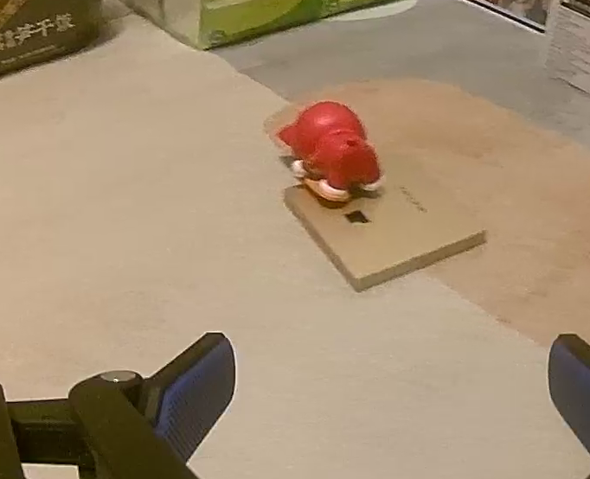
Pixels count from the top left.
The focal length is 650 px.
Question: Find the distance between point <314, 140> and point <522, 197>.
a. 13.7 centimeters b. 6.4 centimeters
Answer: a

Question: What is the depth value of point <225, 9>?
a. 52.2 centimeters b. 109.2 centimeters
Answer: a

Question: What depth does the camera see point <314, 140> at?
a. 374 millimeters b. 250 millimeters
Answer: a

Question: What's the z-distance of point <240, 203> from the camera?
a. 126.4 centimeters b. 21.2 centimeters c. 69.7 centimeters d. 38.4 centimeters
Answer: d

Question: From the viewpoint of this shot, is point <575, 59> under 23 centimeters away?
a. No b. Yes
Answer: a

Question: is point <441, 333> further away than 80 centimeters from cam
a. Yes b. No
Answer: b

